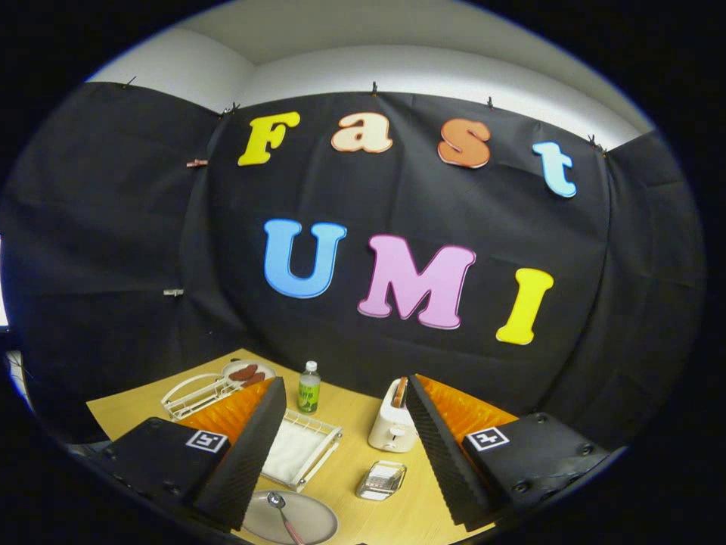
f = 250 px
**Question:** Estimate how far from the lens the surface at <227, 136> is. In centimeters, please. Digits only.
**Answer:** 93.0

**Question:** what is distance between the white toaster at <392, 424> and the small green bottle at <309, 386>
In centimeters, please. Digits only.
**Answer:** 24.1

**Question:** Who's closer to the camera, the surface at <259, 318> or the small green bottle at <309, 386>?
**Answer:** small green bottle at <309, 386>

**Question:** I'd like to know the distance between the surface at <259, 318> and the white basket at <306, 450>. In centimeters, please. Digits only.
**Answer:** 62.4

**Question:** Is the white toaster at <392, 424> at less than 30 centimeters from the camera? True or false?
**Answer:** False.

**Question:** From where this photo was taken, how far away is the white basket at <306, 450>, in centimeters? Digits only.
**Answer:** 42.3

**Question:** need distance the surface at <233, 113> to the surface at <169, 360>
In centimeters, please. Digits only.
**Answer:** 148.2

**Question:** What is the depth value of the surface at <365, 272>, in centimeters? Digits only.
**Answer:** 80.9

